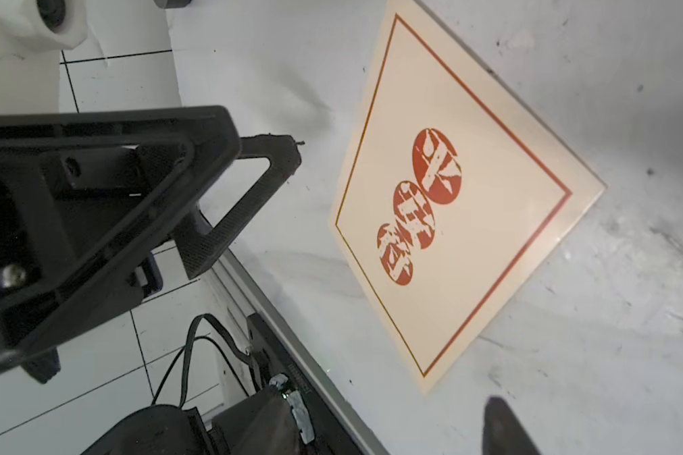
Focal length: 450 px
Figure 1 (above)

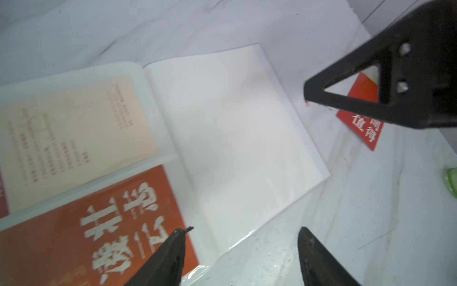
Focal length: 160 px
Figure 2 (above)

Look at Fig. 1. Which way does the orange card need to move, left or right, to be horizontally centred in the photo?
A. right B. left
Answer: B.
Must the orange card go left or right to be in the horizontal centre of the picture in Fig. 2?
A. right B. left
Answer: A.
